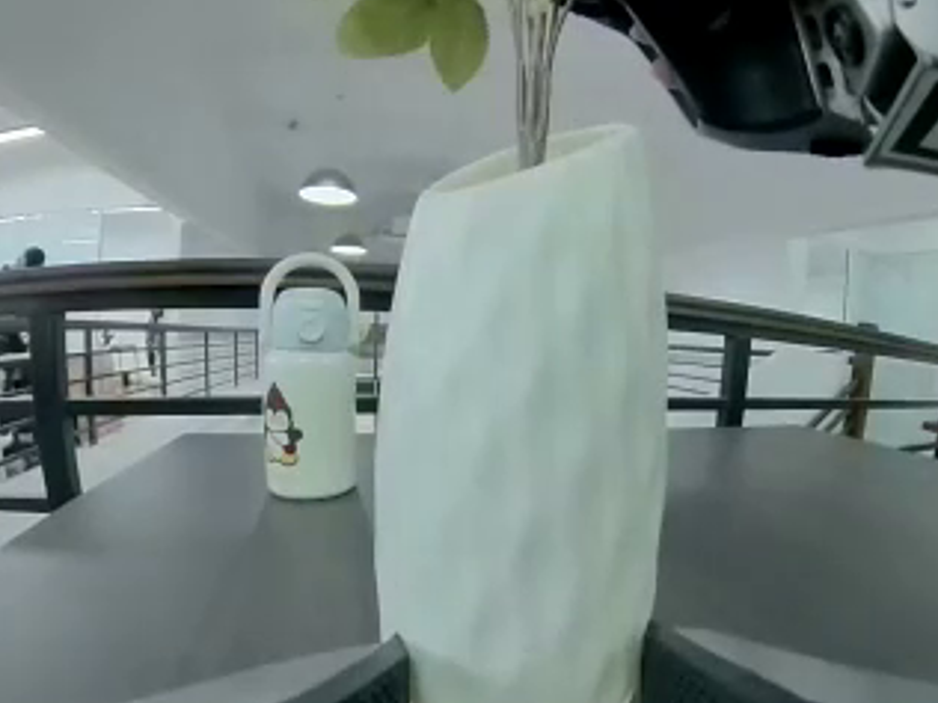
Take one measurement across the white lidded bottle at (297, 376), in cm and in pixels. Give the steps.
Physical size ≈ 7.9 cm
Endpoints: (262, 376), (354, 376)
Apparent size = 354 − 262 = 92 px
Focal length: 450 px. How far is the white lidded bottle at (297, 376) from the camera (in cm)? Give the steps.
Distance = focal length × physical size ÷ apparent size = 450 × 7.9 ÷ 92 = 38.6 cm
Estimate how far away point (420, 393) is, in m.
0.078
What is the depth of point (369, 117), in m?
3.725
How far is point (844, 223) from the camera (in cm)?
318.2
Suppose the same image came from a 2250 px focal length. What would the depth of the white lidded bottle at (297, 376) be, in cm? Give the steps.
Distance = focal length × physical size ÷ apparent size = 2250 × 7.9 ÷ 92 = 193.2 cm
